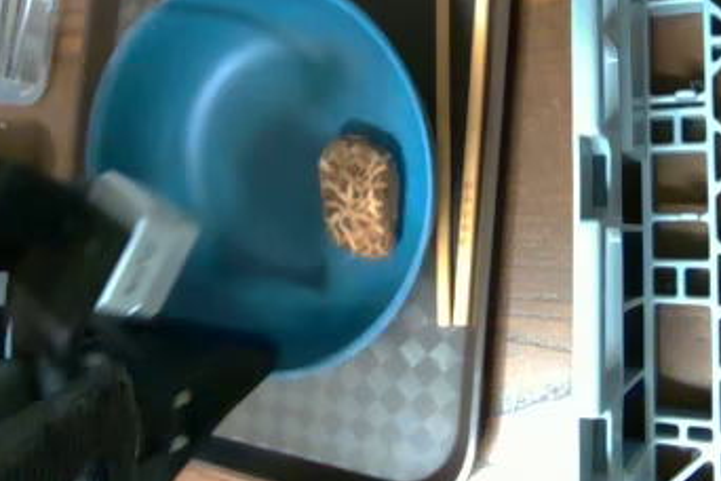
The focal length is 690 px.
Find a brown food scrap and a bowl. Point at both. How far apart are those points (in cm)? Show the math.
Brown food scrap: at (359, 176), depth ≈ 34.1 cm
Bowl: at (256, 70), depth ≈ 38.7 cm
Gap across the image ≈ 8.8 cm
Depth gap = 38.7 - 34.1 = 4.6 cm
Straight-line distance = √(gap across the image² + depth gap²) = √(8.8² + 4.6²) = 9.9 cm
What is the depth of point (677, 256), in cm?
30.7
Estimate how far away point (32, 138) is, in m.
0.49
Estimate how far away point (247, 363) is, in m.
0.31
